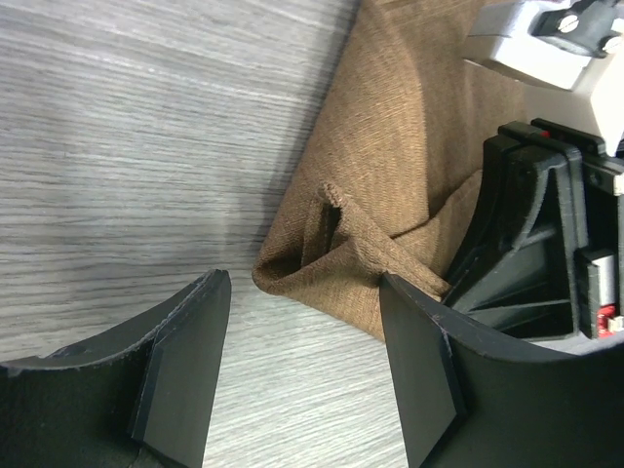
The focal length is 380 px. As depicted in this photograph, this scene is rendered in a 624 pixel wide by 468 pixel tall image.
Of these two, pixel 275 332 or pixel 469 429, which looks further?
pixel 275 332

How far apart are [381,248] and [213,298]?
0.09 m

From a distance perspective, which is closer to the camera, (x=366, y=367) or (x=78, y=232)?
(x=78, y=232)

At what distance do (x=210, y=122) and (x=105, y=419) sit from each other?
11.8cm

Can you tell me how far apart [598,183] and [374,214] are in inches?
3.58

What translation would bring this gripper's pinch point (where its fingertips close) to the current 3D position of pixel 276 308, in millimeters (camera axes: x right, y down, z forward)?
(-14, 15, 28)

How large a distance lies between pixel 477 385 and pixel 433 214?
0.17m

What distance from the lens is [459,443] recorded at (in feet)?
0.25

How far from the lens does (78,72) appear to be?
0.411ft

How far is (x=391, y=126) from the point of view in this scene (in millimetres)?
163

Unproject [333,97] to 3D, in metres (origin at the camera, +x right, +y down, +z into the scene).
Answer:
(0.009, -0.060, 0.164)

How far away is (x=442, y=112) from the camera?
0.23 meters

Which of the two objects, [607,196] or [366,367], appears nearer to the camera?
[607,196]

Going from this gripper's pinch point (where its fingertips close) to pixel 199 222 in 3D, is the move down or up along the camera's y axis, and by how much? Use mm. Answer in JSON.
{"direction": "up", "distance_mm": 24}

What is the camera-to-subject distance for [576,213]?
0.16 m

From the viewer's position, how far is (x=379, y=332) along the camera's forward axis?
0.20 m

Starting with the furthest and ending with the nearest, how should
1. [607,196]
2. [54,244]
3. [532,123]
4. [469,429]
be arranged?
[532,123] → [607,196] → [54,244] → [469,429]

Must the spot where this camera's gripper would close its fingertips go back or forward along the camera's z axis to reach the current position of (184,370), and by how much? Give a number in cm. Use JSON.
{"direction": "back", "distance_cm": 5.2}

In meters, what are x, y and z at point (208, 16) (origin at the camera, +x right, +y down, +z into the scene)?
(-0.041, -0.085, 0.147)

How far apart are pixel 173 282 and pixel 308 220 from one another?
0.06m

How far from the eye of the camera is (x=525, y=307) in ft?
0.64

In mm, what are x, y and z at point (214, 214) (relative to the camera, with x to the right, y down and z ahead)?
(-40, -9, 156)

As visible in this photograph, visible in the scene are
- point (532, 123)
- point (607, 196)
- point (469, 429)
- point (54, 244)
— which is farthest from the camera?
point (532, 123)

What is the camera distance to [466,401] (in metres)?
0.07

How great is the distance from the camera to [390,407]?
8.92 inches

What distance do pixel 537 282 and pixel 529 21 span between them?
0.396 feet

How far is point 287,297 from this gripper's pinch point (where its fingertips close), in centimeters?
3.4
